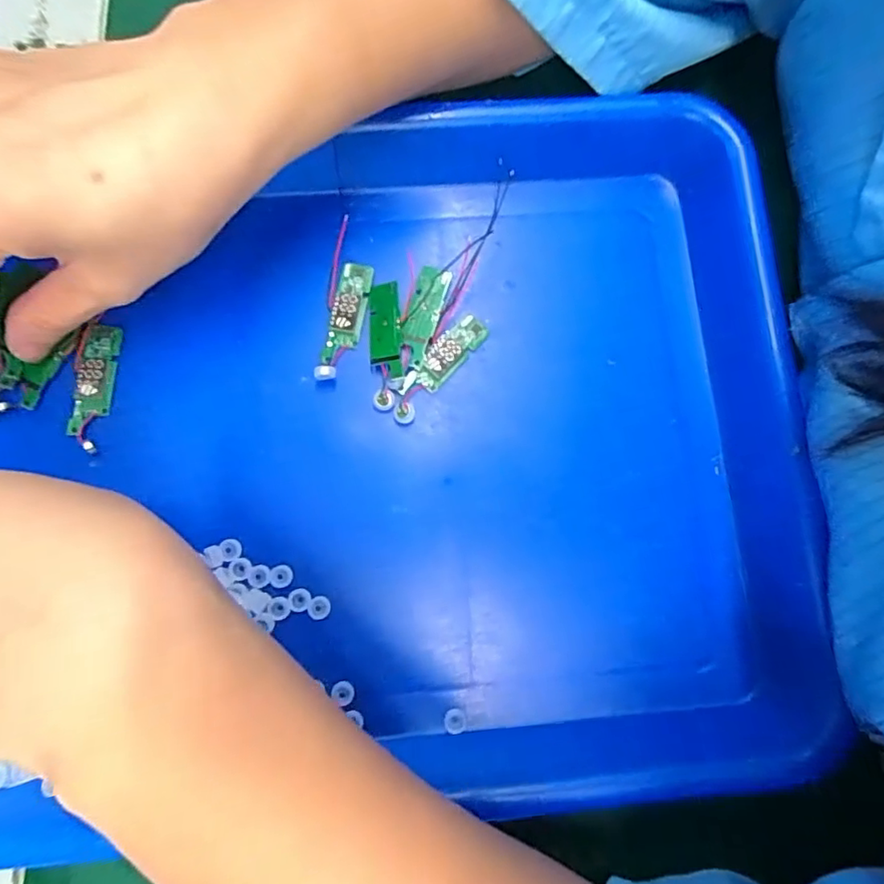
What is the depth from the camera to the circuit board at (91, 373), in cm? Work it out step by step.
Edge pixels: (98, 323), (79, 436)
Physical size parallel to the image plane ≈ 4.3 cm
Size in the image = √((98 - 79)² + (436 - 323)²) = 115 px
Focal length ≈ 570 px
Depth = focal length · physical size / size in the image = 570 · 4.3 / 115 = 21.3 cm
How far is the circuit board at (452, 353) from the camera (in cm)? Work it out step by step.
Edge pixels: (480, 321), (417, 385)
Physical size parallel to the image plane ≈ 3.5 cm
Size in the image = √((480 - 417)² + (385 - 321)²) = 90 px
Depth = focal length · physical size / size in the image = 570 · 3.5 / 90 = 22.2 cm
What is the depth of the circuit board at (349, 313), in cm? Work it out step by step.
Edge pixels: (356, 263), (333, 365)
Physical size parallel to the image plane ≈ 4.1 cm
Size in the image = √((356 - 333)² + (365 - 263)²) = 105 px
Depth = focal length · physical size / size in the image = 570 · 4.1 / 105 = 22.3 cm
